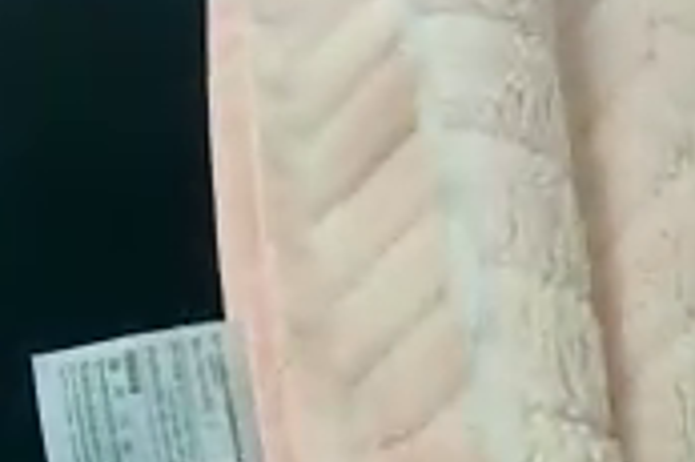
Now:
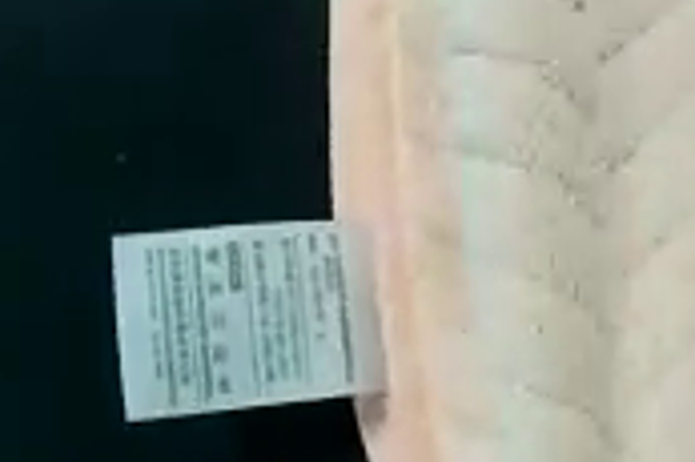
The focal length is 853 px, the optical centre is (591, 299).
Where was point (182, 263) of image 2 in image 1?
[89, 373]
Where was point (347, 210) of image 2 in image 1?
[232, 306]
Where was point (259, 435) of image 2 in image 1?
out of view
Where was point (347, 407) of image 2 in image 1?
out of view
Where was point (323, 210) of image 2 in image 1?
[216, 310]
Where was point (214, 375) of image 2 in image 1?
out of view
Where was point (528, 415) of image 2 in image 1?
out of view
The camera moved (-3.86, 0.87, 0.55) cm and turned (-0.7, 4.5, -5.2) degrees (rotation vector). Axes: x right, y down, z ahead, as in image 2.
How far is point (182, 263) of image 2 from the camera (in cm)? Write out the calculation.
Match in image 1: (89, 373)
Lens distortion: too large to triangulate
Depth by eye ≈ 12.4 cm
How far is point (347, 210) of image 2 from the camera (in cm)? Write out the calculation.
Match in image 1: (232, 306)
Lens distortion: too large to triangulate
Depth by eye ≈ 14.4 cm
